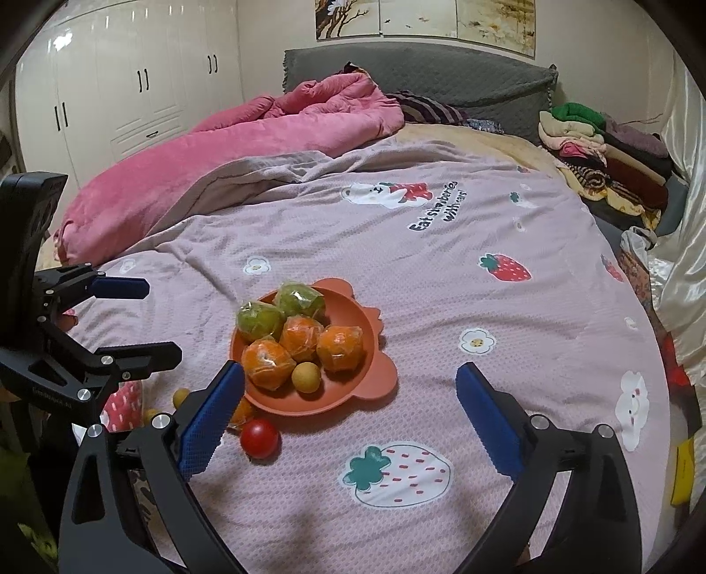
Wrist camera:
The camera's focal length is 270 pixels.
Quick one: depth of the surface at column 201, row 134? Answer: 50.6 centimetres
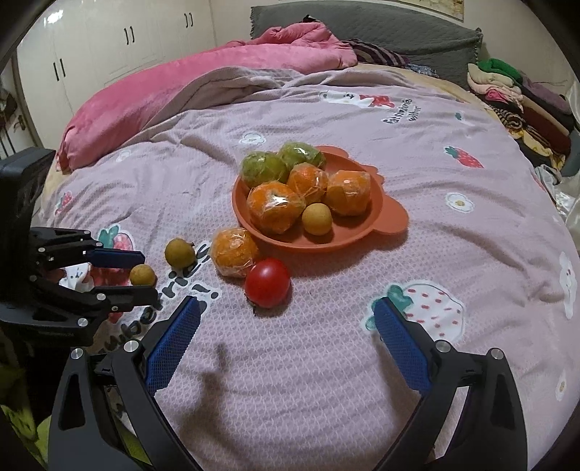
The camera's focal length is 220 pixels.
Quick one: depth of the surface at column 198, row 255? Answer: 18.1 centimetres
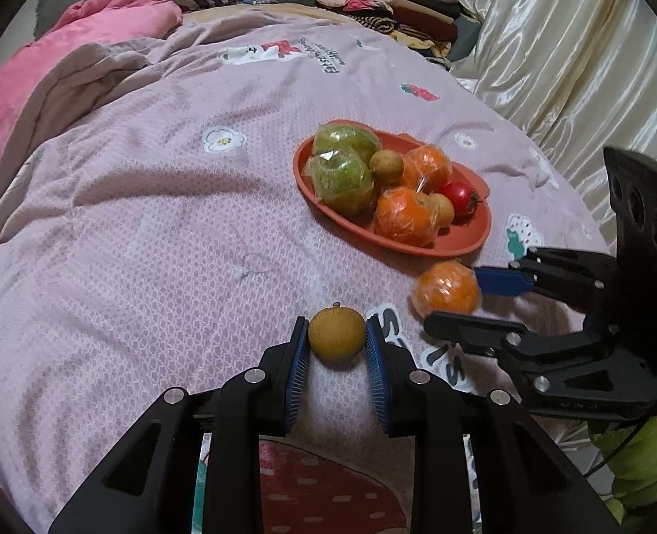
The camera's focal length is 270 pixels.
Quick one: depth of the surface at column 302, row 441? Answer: 10.5 centimetres
